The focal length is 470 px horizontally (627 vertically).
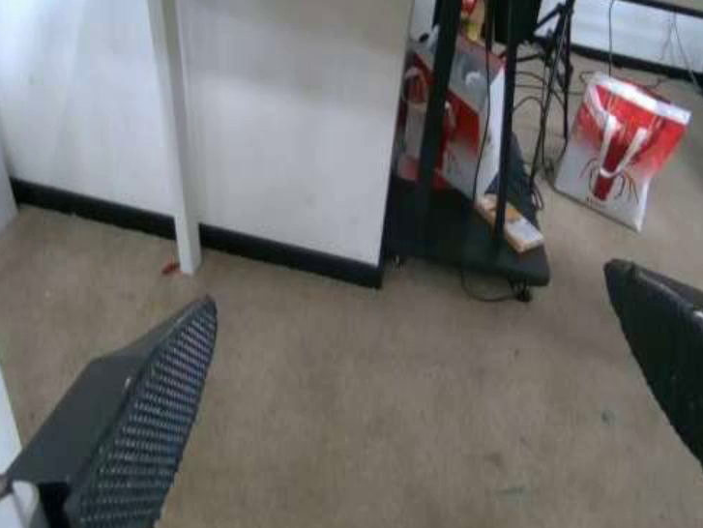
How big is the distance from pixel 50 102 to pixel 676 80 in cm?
312.8

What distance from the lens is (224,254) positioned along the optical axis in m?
1.14

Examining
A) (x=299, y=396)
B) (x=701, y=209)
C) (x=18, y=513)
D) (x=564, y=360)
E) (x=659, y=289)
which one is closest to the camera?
(x=18, y=513)

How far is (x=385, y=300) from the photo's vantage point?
3.618ft

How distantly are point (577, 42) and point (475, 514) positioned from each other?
2.60 metres

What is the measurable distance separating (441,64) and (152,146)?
64.9 cm

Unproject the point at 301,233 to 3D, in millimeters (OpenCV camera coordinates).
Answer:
(-112, -50, 1095)

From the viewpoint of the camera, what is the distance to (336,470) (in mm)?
805

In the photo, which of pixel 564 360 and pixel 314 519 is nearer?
pixel 314 519

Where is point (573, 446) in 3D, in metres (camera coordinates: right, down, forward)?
(0.434, 0.267, 0.893)

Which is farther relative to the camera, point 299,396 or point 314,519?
point 299,396

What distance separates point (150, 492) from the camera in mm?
99

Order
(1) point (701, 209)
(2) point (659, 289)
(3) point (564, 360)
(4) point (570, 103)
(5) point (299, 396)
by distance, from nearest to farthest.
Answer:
(2) point (659, 289) → (5) point (299, 396) → (3) point (564, 360) → (1) point (701, 209) → (4) point (570, 103)

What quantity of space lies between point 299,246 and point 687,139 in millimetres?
1945

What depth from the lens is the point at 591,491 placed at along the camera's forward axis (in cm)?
83.0

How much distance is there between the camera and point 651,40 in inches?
103.12

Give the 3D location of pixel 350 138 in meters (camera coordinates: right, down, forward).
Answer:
(0.002, -0.192, 0.971)

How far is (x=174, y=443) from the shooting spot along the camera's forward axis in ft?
0.35

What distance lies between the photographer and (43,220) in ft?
3.75

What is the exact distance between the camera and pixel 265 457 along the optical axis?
2.642 feet

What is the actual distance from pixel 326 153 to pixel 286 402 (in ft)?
1.28

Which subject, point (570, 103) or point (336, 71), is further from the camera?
point (570, 103)

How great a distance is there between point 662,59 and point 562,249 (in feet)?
6.55
